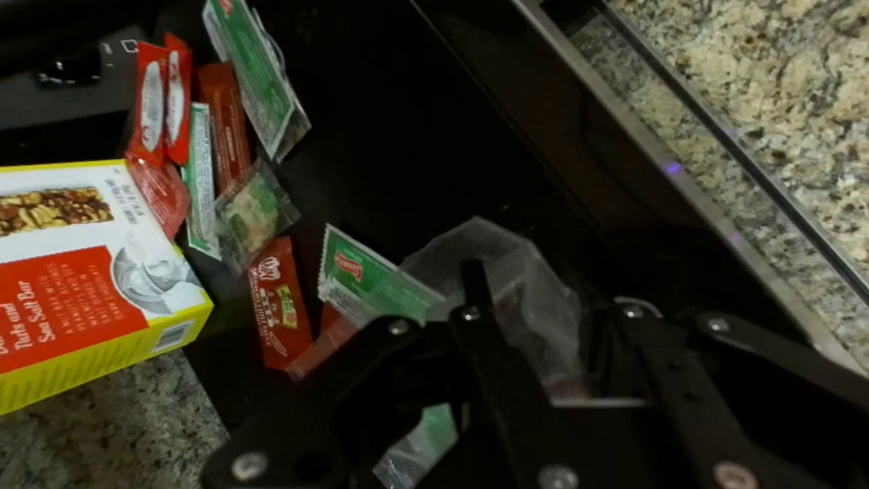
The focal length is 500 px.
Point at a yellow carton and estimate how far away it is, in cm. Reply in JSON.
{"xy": [75, 264], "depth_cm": 30.1}
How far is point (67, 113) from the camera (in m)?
0.404
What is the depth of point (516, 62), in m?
0.183
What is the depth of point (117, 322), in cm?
29.7
